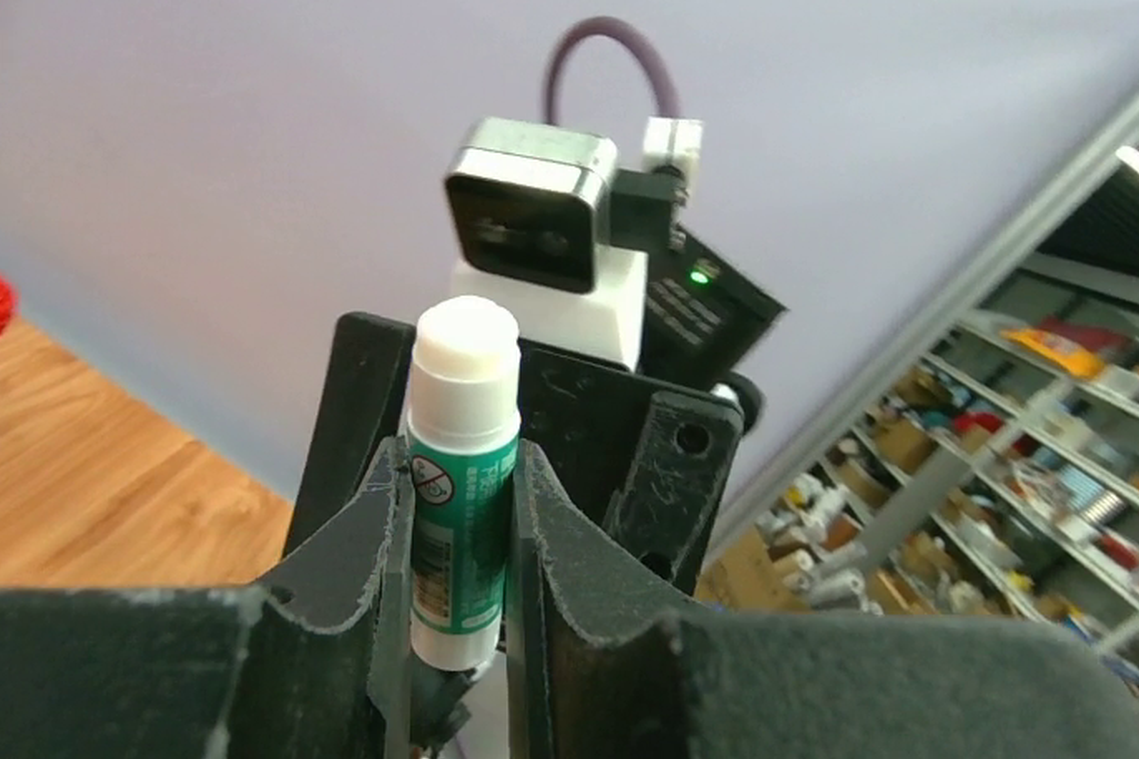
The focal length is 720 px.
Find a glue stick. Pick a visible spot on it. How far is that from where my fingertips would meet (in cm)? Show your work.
Where the fingertips would meet: at (466, 453), depth ≈ 14.9 cm
Glue stick: at (462, 391), depth ≈ 11.1 cm
Ahead = object depth − fingertip depth = 11.1 − 14.9 = -3.8 cm
Right of the fingertips ≈ 0.0 cm
Down from the fingertips ≈ -1.4 cm
Straight-line distance = √(ahead² + right² + down²) = √((-3.8)² + 0.0² + (-1.4)²) = 4.0 cm
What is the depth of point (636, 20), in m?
0.69
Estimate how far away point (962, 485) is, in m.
4.05
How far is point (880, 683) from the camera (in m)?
0.03
